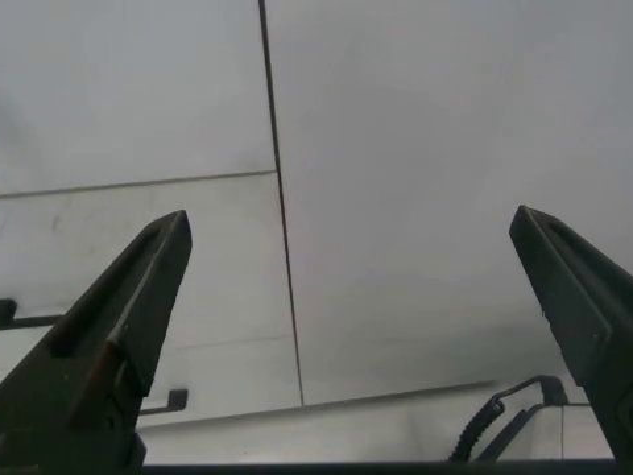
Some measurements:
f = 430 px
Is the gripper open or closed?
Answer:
Wide open
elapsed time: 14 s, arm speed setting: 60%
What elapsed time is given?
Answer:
14 s
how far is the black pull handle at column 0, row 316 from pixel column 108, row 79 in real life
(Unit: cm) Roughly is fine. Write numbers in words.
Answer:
twenty-three centimetres
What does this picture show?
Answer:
It shows a dark two-fingered gripper in front of white panels that look like cabinet or drawer fronts.
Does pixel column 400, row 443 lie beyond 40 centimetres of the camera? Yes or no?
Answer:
yes
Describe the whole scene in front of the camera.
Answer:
The camera faces flat white panels that look like cabinet or drawer fronts, separated by thin dark seams. Dark handle-like parts are at the lower left, and two dark gripper fingers reach in from the left and right sides. At the lower right there is a dark, bent object, part of it ribbed like a hose.
